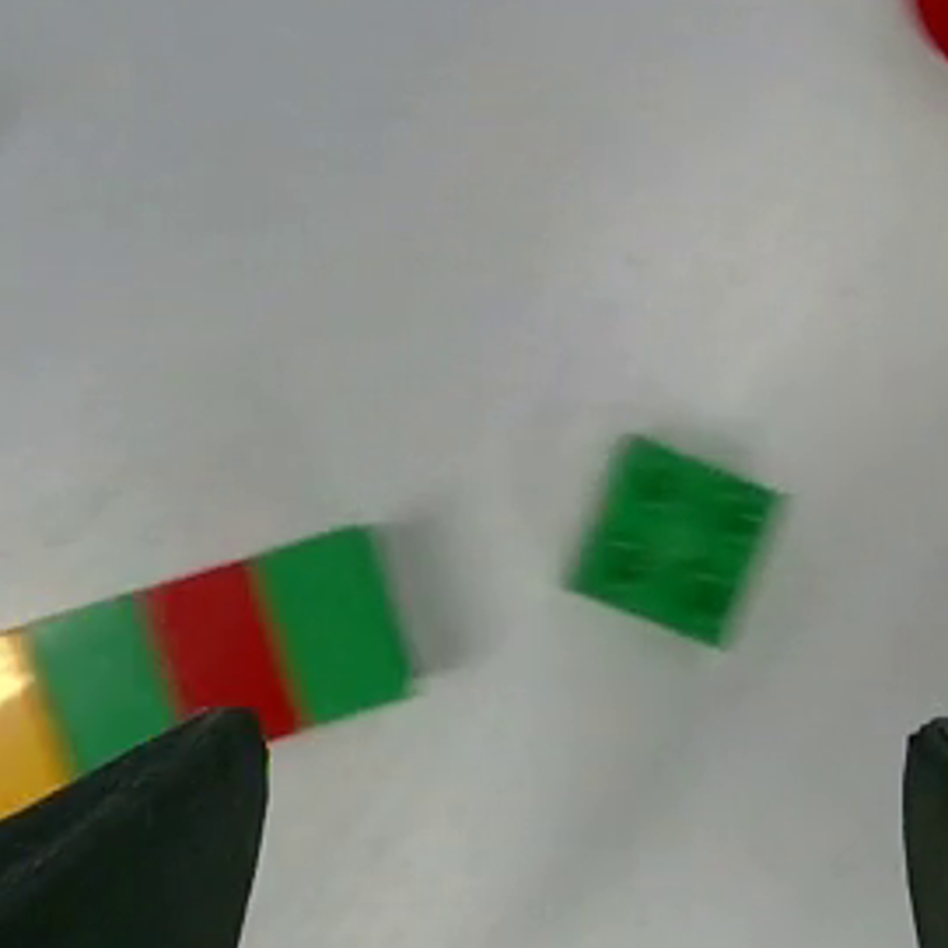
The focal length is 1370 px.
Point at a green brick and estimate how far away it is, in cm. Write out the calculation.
Position in the image: (676, 536)
Edges: (594, 507), (753, 572)
Size in pixels = √((753 - 594)² + (572 - 507)²) = 172 px
Physical size ≈ 3.2 cm
Depth = focal length · physical size / size in pixels = 1370 · 3.2 / 172 = 25.5 cm
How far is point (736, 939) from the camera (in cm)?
27.5
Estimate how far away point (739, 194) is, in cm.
26.9
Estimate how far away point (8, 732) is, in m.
0.228
